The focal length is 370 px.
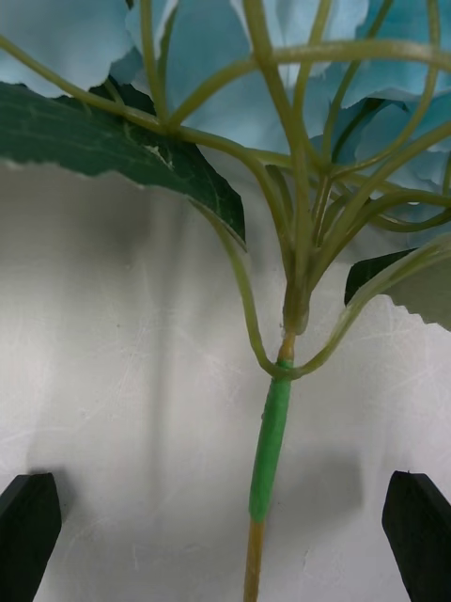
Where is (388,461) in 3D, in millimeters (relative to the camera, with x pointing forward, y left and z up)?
(114, -51, -50)

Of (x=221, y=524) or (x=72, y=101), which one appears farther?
(x=221, y=524)

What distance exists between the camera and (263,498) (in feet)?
0.249

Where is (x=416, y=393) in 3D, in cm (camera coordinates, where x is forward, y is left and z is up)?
(11.2, -5.9, -2.8)

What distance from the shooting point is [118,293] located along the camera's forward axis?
9.9 centimetres

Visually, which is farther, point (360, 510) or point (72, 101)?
point (360, 510)

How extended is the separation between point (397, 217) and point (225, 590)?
0.123 metres

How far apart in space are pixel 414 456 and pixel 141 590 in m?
0.093

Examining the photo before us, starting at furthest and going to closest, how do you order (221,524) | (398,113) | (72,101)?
(221,524)
(398,113)
(72,101)

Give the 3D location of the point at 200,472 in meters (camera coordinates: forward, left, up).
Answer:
(0.107, 0.007, -0.050)

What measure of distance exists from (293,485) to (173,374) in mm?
51

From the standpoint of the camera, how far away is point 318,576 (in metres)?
0.116

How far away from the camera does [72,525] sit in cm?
10.5

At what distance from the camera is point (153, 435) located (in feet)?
0.343

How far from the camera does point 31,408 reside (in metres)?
0.100

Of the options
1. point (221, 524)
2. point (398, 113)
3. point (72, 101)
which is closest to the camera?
point (72, 101)

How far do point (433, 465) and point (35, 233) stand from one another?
0.446 ft

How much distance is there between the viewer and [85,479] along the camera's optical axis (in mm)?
104

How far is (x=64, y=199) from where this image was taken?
95mm

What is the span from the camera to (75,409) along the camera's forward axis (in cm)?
10.1

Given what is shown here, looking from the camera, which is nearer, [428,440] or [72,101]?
[72,101]

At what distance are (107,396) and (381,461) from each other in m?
0.085
